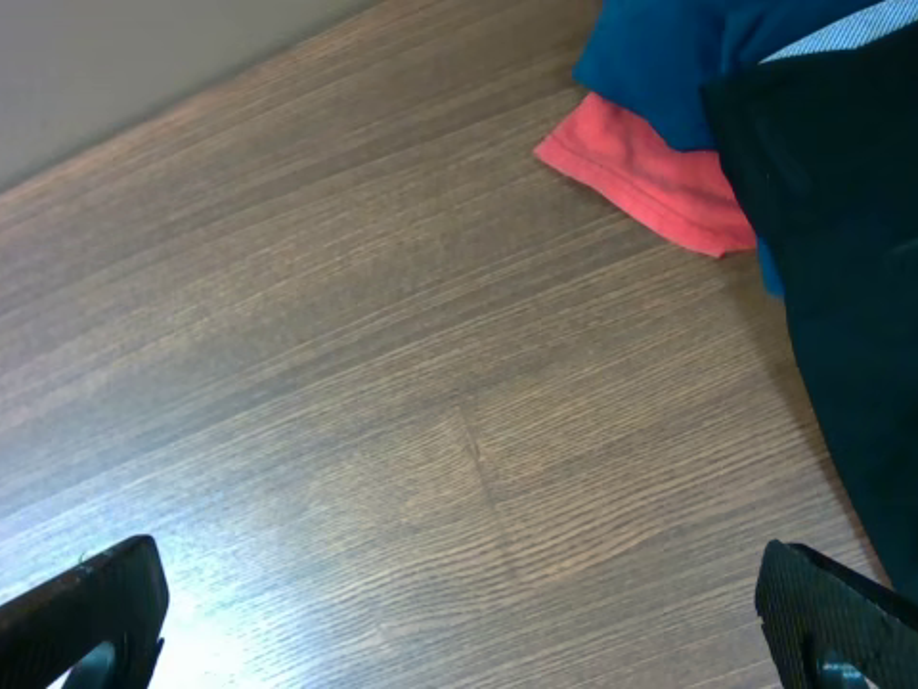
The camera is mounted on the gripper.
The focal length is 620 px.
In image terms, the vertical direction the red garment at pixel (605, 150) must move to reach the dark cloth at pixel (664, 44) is up.
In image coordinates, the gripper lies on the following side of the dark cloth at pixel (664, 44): left.
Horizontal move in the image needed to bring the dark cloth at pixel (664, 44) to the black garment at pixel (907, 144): right.
